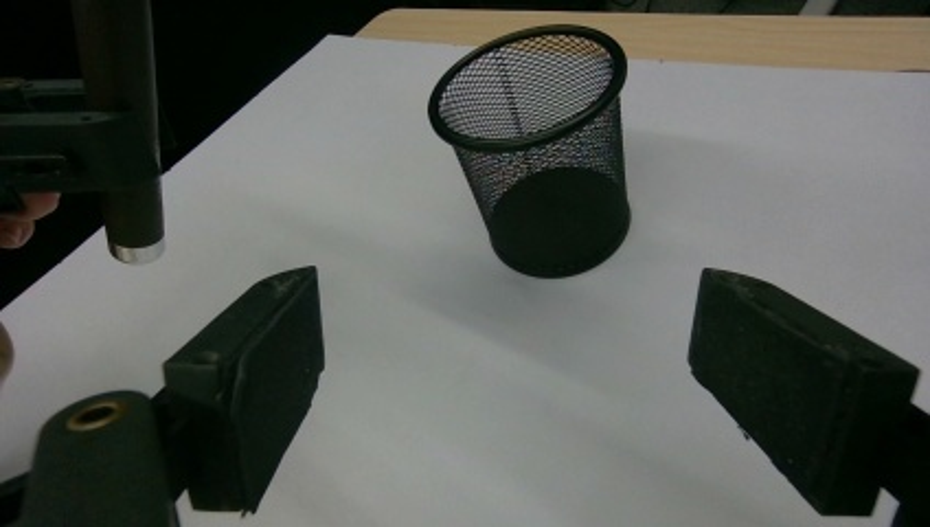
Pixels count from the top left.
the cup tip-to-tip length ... 0.13 meters
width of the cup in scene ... 0.08 meters
